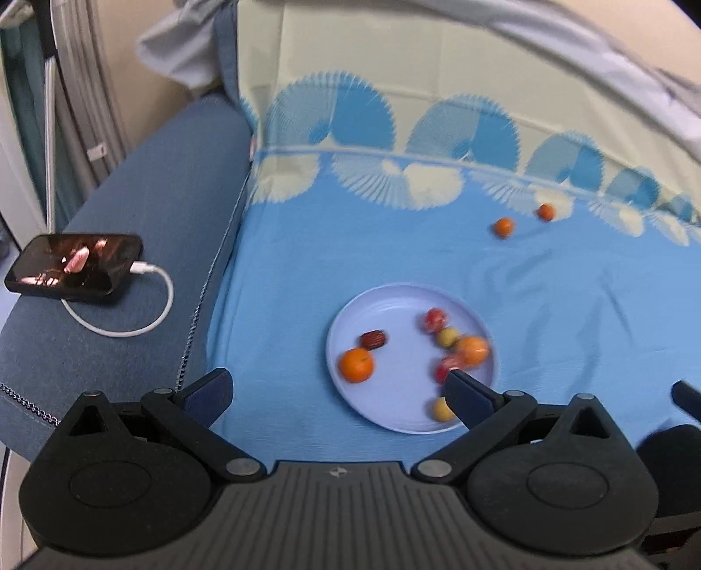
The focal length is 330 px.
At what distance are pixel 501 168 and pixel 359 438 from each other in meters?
0.65

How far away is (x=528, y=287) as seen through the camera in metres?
0.45

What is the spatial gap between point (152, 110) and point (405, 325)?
898mm

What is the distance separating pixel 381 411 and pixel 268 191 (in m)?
0.45

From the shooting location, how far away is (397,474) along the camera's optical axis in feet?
0.19

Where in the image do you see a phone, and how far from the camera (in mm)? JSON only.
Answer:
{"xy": [75, 265], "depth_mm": 220}

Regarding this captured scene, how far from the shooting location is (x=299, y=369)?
0.36 m

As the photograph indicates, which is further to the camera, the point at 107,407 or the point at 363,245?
the point at 363,245

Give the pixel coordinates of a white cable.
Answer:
[130,334]

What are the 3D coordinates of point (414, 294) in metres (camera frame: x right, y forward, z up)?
(0.095, 0.414, -0.002)

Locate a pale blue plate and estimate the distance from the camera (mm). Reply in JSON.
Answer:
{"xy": [389, 307], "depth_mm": 409}

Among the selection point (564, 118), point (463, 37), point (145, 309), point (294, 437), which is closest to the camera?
point (145, 309)

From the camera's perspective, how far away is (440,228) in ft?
1.74

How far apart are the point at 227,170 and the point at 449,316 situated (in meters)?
0.39

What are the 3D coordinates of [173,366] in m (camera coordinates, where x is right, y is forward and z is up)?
(-0.164, 0.283, -0.072)

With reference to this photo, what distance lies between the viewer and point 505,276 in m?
0.46

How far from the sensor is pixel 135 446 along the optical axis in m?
0.06

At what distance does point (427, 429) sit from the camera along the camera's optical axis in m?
0.31

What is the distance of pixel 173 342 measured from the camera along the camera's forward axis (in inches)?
11.40

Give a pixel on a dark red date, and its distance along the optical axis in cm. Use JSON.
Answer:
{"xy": [373, 340], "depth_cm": 36.6}

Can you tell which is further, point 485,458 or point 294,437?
point 294,437
